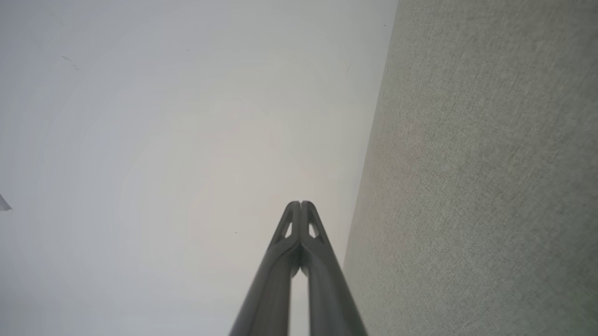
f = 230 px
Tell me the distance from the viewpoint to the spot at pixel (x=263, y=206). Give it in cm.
64.4cm
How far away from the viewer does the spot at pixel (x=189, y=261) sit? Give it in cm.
73.2cm
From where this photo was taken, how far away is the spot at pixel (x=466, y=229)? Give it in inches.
6.5in
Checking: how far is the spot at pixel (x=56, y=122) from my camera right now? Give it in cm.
48.3cm
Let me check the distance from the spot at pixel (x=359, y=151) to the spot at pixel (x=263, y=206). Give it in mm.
301mm
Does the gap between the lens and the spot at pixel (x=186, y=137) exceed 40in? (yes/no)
No
